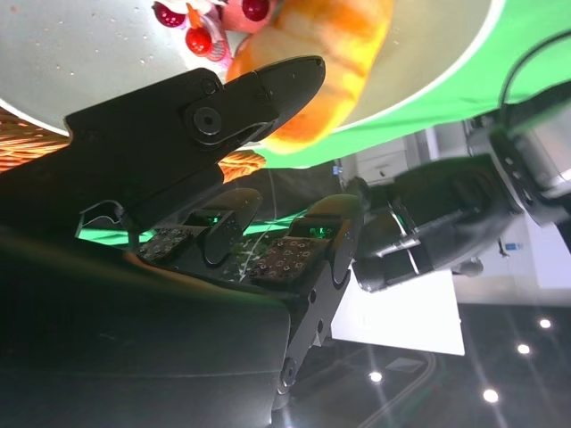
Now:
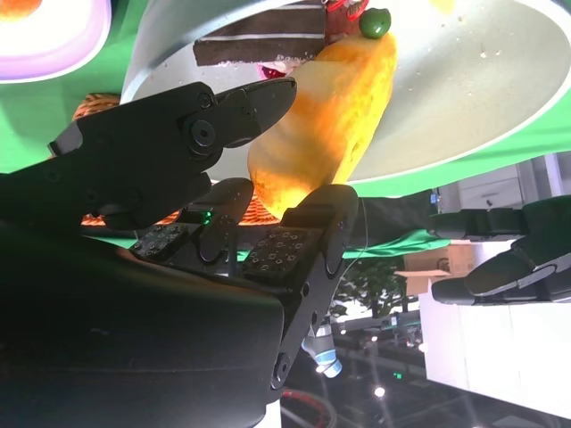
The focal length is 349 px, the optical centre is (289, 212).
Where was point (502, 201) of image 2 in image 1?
[393, 172]
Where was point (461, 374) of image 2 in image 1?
[361, 330]
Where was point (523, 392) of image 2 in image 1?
[409, 337]
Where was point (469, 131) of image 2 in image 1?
[388, 88]
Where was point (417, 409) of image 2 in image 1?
[323, 366]
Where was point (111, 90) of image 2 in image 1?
out of view
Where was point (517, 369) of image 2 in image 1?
[405, 319]
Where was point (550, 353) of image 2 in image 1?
[430, 301]
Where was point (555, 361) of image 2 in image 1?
[433, 308]
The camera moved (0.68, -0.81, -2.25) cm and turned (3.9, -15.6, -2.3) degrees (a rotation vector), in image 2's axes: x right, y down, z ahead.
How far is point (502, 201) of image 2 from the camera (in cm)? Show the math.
In image 1: (393, 172)
Lens distortion: small
Without the rotation = (393, 172) rotated by (-3.9, 15.6, 2.3) degrees = (509, 199)
Parallax in x = 509 − 502 = 7 px, too small to triangulate
Estimated depth ≈ 190.8 cm
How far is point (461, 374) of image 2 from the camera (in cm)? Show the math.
In image 1: (361, 330)
Lens distortion: small
Without the rotation = (361, 330) rotated by (-3.9, 15.6, 2.3) degrees = (466, 376)
Parallax in x = 466 − 461 = 5 px, too small to triangulate
Estimated depth ≈ 242.0 cm
